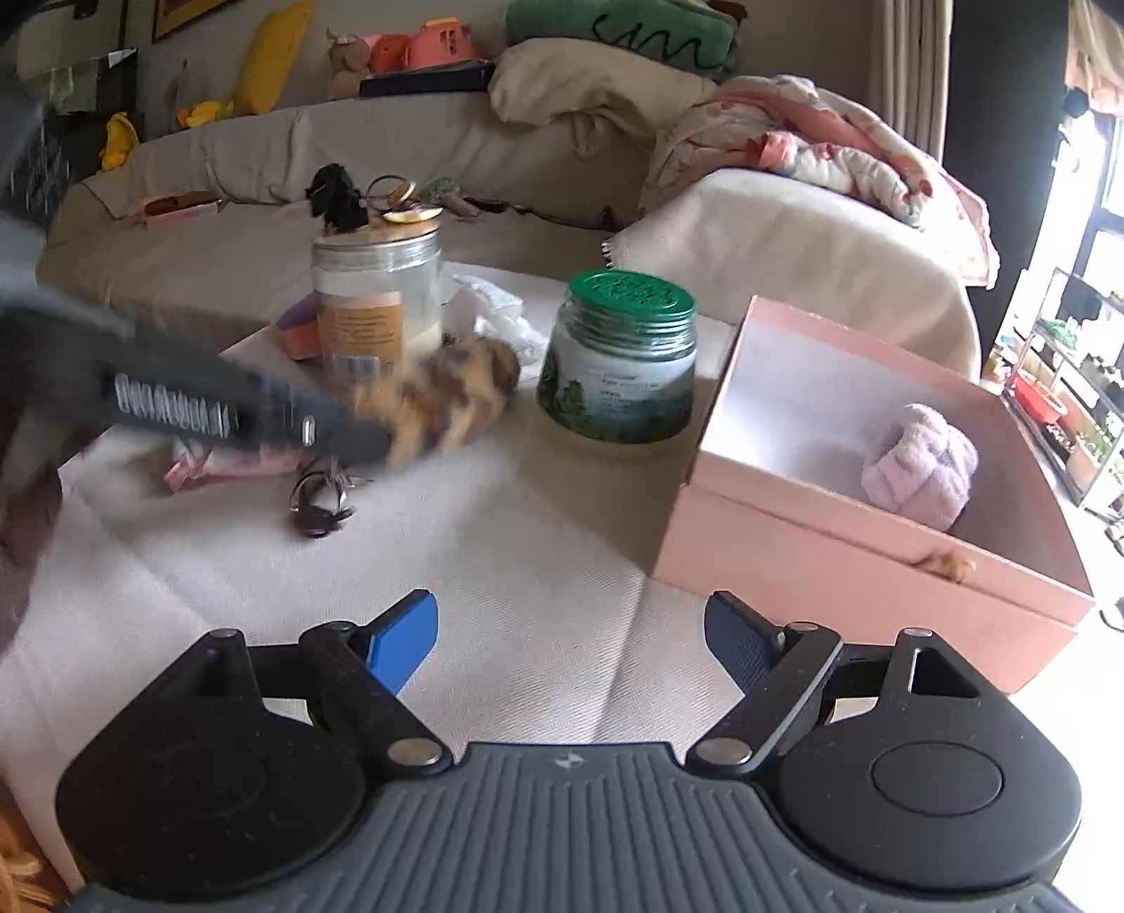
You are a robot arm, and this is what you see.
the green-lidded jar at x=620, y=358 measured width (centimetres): 7.5
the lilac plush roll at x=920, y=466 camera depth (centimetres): 22.5
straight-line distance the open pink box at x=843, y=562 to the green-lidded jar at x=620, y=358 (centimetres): 13.5
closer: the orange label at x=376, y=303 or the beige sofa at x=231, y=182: orange label
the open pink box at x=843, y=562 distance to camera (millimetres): 173
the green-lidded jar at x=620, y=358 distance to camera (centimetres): 24.2
